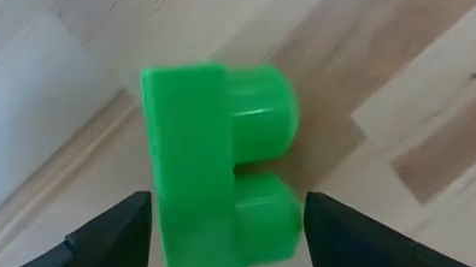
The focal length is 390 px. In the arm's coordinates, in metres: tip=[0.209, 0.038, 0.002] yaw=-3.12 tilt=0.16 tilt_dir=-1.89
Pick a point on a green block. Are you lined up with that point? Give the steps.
Green block: at (215, 184)
Going straight down, the gripper lands at: (235, 212)
Offset right in the picture ≈ -0.006 m
Offset up in the picture ≈ 0.011 m
Picture right, in the arm's axes = (cos(yaw), sin(yaw)) = (cos(-3.12), sin(-3.12)) = (-1.000, -0.022)
Picture up, in the arm's axes = (-sin(yaw), cos(yaw)) = (0.022, -1.000)
Move = offset right × picture right + offset up × picture up = -0.006 × (-1.000, -0.022) + 0.011 × (0.022, -1.000) = (0.006, -0.011) m
New position = tip + move = (0.209, 0.038) + (0.006, -0.011) = (0.215, 0.027) m
Distance to move = √(0.006² + (-0.011)²) = 0.013 m
Lined up (within 0.02 m)? 0.013 < 0.02, so yes
